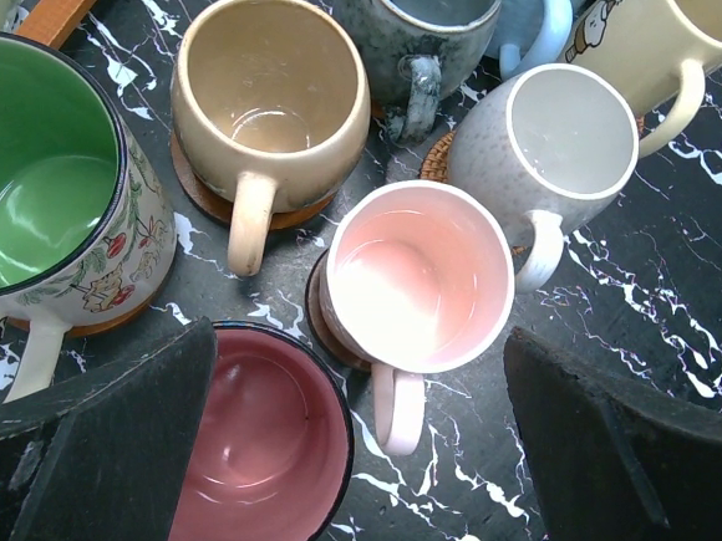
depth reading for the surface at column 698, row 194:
0.377 meters.
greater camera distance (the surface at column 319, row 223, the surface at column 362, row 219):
The surface at column 319, row 223.
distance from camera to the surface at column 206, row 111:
0.259 meters.
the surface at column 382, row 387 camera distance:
0.241 meters.
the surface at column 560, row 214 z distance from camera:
0.255 meters.
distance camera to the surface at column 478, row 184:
0.267 meters.
